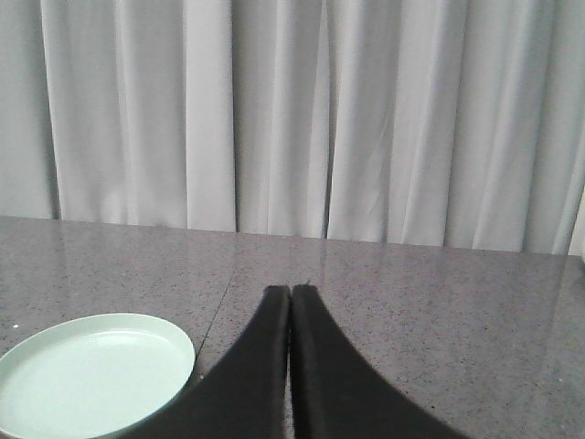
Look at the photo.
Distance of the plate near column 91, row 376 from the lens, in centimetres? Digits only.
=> 43.0
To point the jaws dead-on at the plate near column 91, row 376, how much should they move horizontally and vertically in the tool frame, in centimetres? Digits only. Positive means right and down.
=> (-18.6, 23.5)
